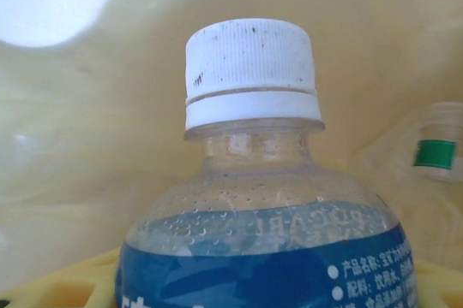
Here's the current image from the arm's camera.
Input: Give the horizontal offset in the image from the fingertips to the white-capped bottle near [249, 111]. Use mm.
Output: Approximately 4 mm to the left.
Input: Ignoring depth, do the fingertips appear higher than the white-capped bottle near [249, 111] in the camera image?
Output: No.
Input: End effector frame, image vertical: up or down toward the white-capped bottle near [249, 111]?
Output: Up, in the image.
